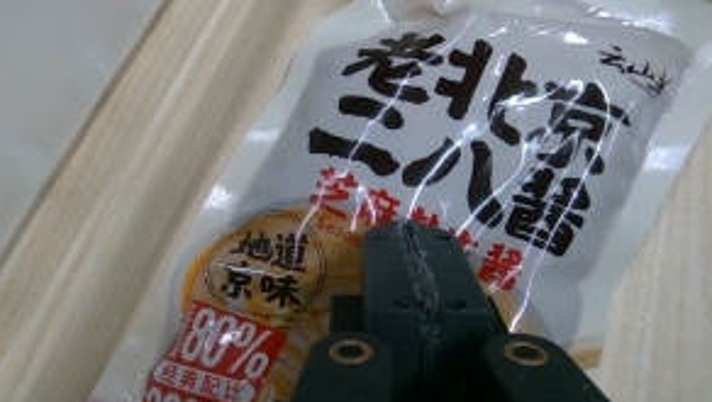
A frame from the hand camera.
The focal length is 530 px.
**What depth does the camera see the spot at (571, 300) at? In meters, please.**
Roughly 0.094 m

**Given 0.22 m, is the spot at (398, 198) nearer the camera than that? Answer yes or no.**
Yes

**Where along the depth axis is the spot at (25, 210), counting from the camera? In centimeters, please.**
Roughly 11.3 cm

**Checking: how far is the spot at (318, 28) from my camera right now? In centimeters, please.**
Roughly 11.8 cm

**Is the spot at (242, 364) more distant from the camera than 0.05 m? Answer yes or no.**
Yes

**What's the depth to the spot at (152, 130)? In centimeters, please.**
Roughly 12.7 cm

